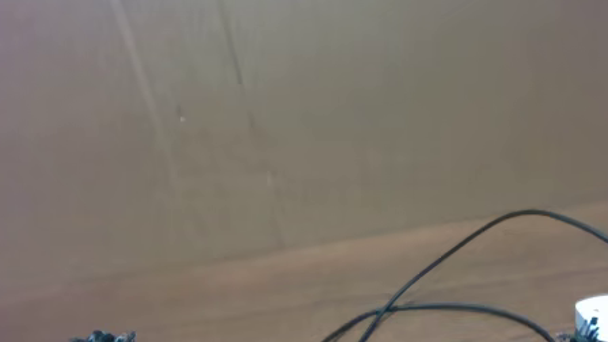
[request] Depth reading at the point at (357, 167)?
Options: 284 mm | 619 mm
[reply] 619 mm
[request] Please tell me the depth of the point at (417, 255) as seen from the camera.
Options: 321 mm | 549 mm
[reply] 549 mm
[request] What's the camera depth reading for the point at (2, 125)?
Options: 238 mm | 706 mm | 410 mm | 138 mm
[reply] 706 mm
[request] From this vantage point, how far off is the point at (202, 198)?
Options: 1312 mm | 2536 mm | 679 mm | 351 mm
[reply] 679 mm
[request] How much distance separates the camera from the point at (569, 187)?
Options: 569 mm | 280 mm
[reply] 569 mm
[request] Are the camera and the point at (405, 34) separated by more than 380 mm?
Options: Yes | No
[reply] Yes
